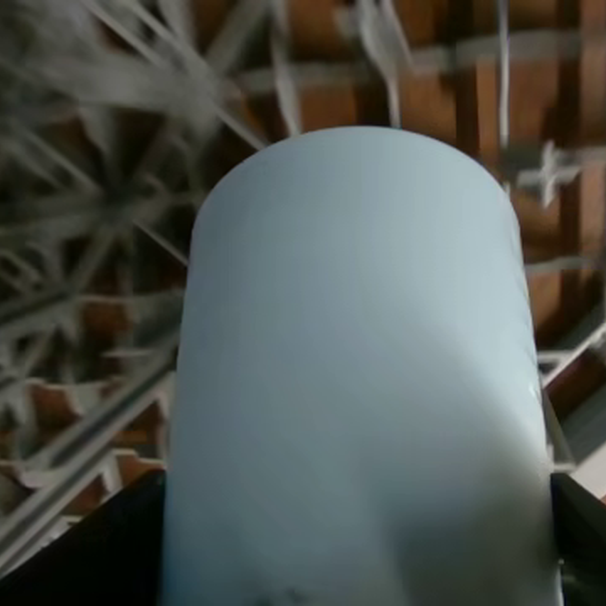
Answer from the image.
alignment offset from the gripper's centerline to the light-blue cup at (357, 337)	0 cm right / 3 cm up
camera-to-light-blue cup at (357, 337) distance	8 cm
